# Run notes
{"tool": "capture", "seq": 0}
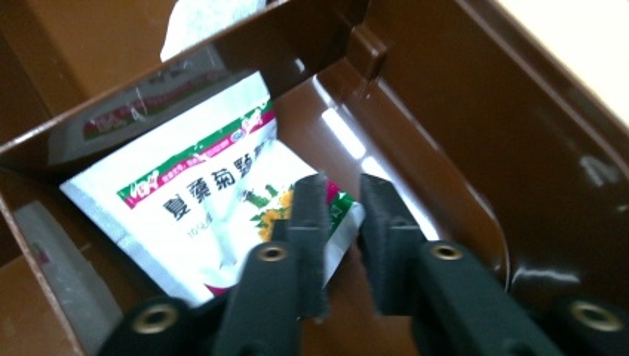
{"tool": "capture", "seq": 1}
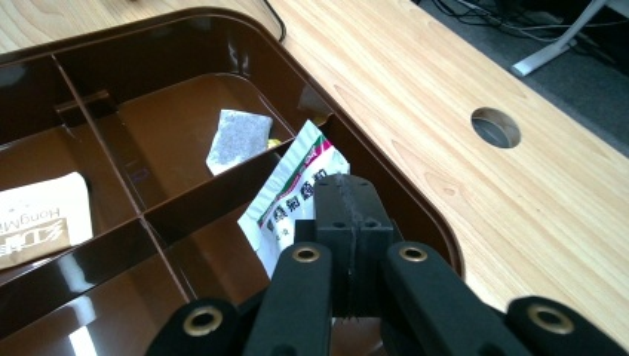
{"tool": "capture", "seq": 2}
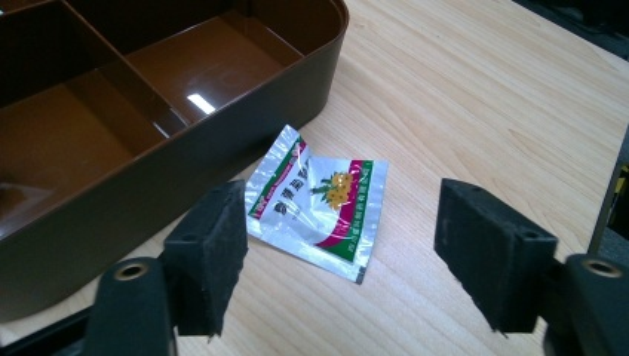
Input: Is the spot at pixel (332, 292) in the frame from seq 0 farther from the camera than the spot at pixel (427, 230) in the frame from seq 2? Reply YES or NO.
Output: NO
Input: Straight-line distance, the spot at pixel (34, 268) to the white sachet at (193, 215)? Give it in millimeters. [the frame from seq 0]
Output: 42
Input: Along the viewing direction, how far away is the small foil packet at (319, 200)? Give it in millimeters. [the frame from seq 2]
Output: 192
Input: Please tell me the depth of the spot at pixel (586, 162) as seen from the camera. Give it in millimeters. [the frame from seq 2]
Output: 252
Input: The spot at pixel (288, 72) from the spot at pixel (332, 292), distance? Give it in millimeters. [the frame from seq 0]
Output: 86
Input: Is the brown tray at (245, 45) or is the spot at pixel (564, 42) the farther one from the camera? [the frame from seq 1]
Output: spot at pixel (564, 42)
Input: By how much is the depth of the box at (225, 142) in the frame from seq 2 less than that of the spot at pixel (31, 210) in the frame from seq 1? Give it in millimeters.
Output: 28
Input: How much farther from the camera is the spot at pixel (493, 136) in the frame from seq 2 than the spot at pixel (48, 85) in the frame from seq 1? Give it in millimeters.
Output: 47
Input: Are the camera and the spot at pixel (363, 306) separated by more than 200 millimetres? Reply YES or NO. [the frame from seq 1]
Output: NO
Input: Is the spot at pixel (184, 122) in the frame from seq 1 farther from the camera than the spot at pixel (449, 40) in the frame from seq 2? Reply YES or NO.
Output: NO
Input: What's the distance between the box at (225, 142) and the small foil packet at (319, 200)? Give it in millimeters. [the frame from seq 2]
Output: 65
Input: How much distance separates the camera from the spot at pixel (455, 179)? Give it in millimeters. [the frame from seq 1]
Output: 265
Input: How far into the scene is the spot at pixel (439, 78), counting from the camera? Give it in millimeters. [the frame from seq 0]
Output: 112
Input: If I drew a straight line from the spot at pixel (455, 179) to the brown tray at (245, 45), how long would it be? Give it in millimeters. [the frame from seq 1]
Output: 201
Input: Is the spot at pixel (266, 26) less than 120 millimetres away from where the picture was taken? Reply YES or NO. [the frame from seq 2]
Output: NO
